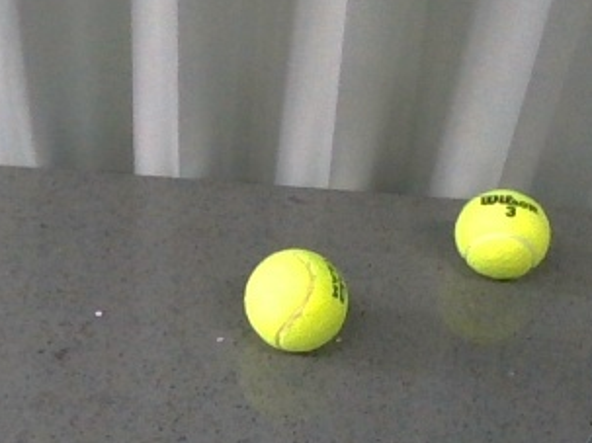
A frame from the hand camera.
- Which is nearer to the camera, would you say: the point at (551, 203) or the point at (411, 336)?
A: the point at (411, 336) B: the point at (551, 203)
- A: the point at (411, 336)
- Which is nearer to the camera, would you say: the point at (28, 26) or the point at (589, 215)?
A: the point at (28, 26) B: the point at (589, 215)
- A: the point at (28, 26)
- Which is nearer to the camera, would you say: the point at (284, 354) or the point at (489, 45)?
A: the point at (489, 45) B: the point at (284, 354)
- B: the point at (284, 354)
- how about the point at (446, 203), is it farther than 400mm from the camera
A: No B: Yes
- B: Yes
